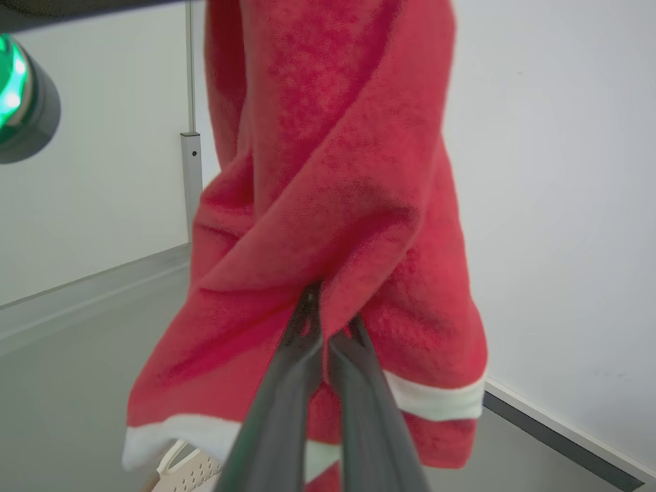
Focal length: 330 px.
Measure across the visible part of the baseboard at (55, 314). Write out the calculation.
True size ≈ 8.3 cm
Endpoints: (46, 291), (62, 329)
Size in pixels = √((62 − 46)² + (329 − 291)²) = 41 px
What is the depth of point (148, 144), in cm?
70.8
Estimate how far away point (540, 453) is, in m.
0.614
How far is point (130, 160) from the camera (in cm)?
69.3
